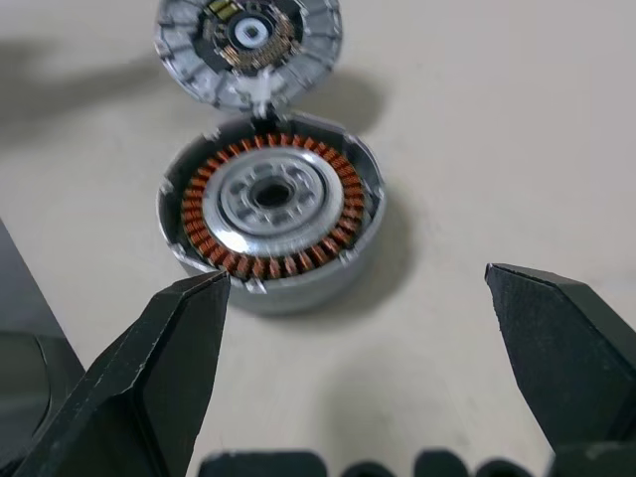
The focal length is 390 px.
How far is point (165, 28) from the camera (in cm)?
18.7
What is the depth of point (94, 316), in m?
0.159
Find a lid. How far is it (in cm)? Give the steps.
Position in the image: (243, 55)
Edges: (161, 58), (337, 58)
Size in the image = 337 - 161 = 176 px
Real size ≈ 8.4 cm
Distance = focal length * real size / size in the image = 390 * 8.4 / 176 = 18.6 cm
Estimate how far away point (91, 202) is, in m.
0.191
